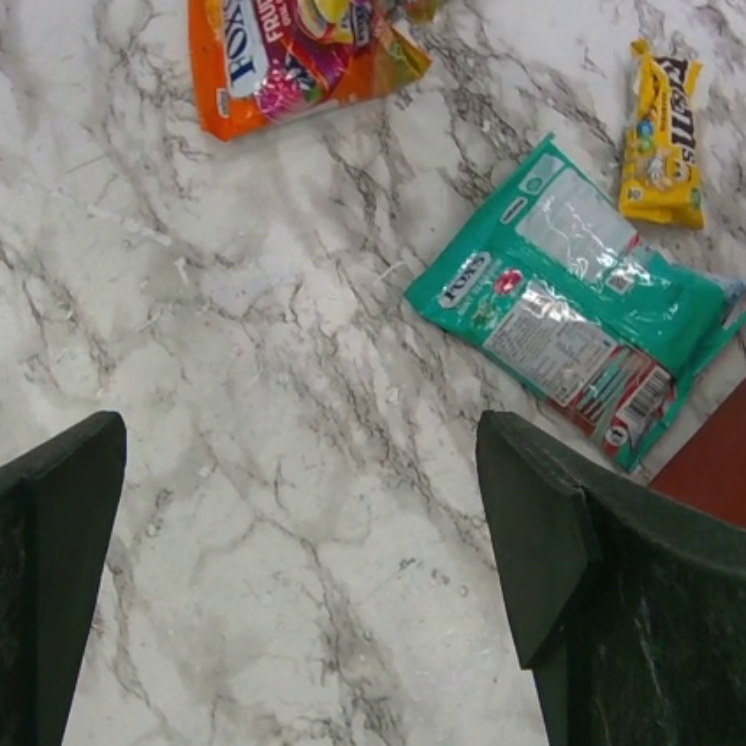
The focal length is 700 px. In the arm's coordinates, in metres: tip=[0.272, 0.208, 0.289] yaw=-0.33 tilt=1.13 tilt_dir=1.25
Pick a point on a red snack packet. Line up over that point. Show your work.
Red snack packet: at (287, 41)
Going straight down, the gripper lands at: (320, 481)
Offset right in the picture ~ -0.018 m
Offset up in the picture ~ 0.266 m
Picture right, in the arm's axes = (cos(yaw), sin(yaw)) = (cos(-0.33), sin(-0.33)) = (0.946, -0.324)
Picture up, in the arm's axes = (-sin(yaw), cos(yaw)) = (0.324, 0.946)
Move = offset right * picture right + offset up * picture up = -0.018 * (0.946, -0.324) + 0.266 * (0.324, 0.946) = (0.069, 0.257) m
Target = tip + move = (0.272, 0.208) + (0.069, 0.257) = (0.341, 0.465) m
Distance to move = sqrt(0.069**2 + 0.257**2) = 0.266 m
Lined up to begin with (within 0.02 m)? 0.266 >= 0.02, so no
